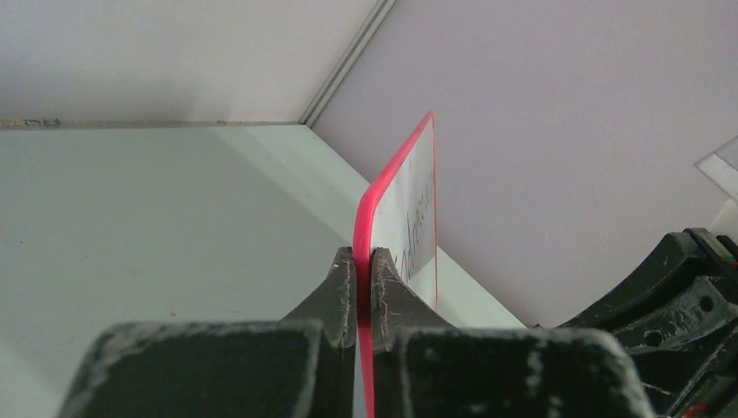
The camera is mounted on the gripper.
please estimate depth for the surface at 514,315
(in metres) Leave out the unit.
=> 0.832
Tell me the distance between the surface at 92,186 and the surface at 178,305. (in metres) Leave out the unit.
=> 0.160
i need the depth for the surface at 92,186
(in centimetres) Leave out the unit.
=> 37.8
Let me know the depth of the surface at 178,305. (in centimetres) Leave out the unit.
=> 33.7
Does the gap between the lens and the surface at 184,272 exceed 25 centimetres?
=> yes
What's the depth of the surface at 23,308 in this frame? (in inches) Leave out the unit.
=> 10.3
